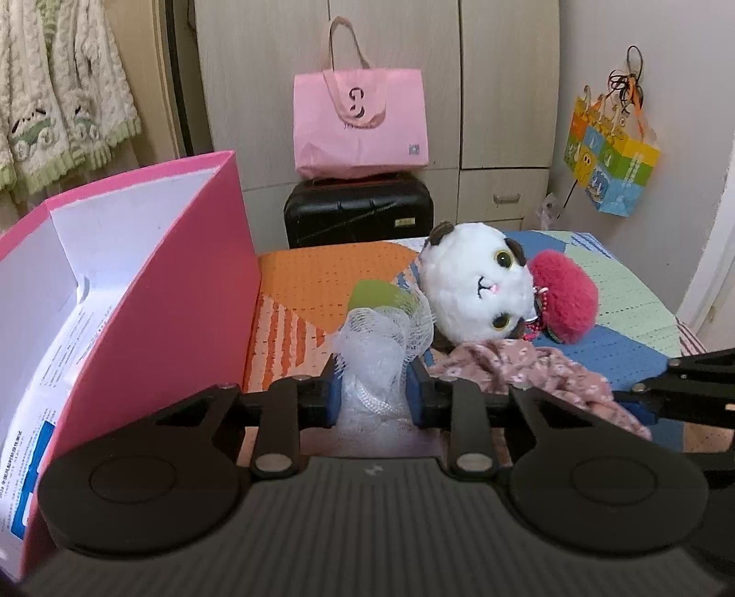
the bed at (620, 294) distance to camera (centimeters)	24.5
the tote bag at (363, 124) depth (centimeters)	74.8
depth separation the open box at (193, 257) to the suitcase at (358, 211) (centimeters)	62.9
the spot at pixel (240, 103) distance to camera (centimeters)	77.1
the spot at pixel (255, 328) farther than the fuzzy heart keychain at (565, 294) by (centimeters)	3.7
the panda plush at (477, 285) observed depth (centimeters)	17.1
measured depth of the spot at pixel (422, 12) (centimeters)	69.0
